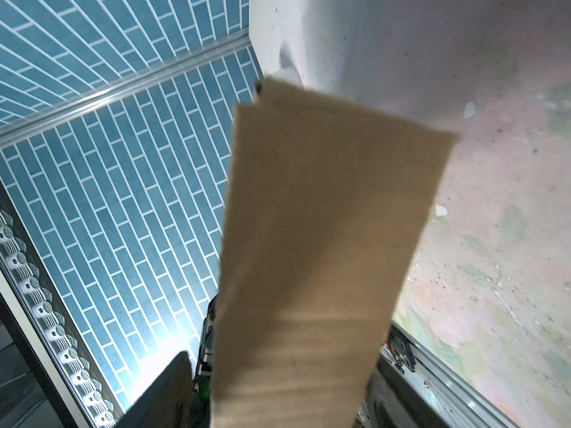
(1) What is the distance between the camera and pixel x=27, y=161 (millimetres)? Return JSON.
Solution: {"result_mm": 676}
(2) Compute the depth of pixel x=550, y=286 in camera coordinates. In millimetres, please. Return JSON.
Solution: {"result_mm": 176}
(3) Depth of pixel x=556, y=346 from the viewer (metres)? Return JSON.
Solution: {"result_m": 0.186}
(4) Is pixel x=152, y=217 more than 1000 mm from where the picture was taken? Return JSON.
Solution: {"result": false}
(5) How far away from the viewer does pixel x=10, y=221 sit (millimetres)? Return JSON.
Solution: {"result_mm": 674}
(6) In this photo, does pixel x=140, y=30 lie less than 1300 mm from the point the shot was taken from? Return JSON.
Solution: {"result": true}
